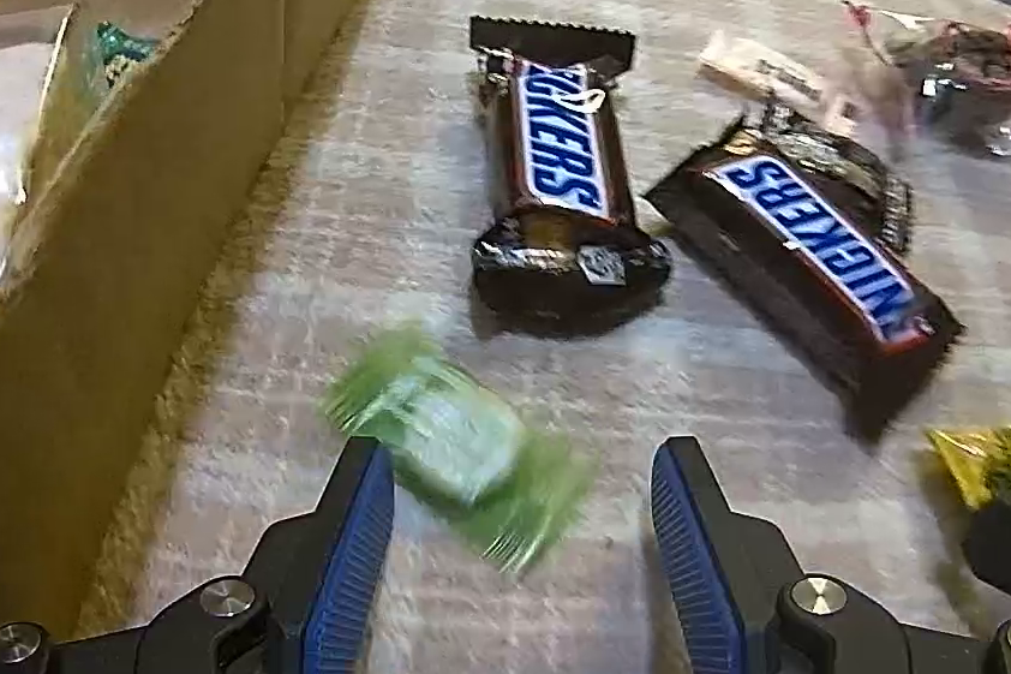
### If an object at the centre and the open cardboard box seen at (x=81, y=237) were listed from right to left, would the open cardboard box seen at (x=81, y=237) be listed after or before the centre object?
after

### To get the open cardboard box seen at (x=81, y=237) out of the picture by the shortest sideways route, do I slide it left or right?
left

